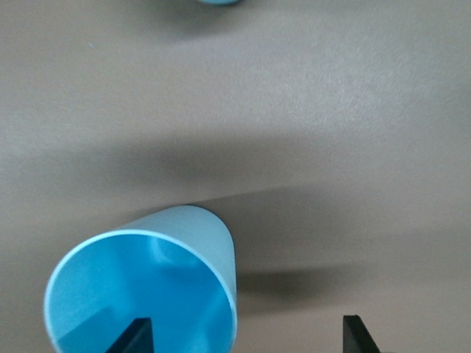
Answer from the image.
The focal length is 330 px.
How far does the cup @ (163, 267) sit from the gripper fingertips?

7.4 cm

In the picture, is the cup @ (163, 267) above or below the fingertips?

above

